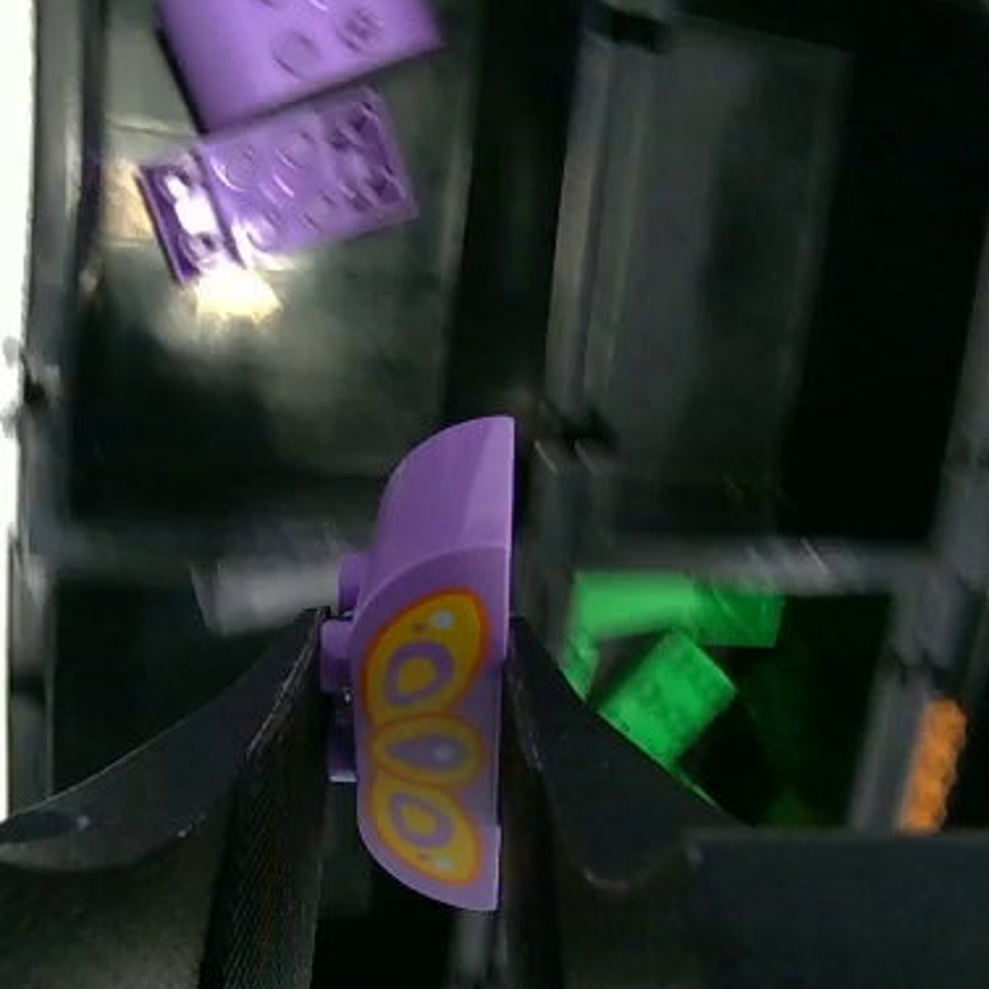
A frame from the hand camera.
Longest side of the purple curved lego located at (x=431, y=738) — how long, in centimeters? Number only.

5.9

How wide is the purple curved lego located at (x=431, y=738), so I know how far to open the claw, in centimeters? Number only.

2.0

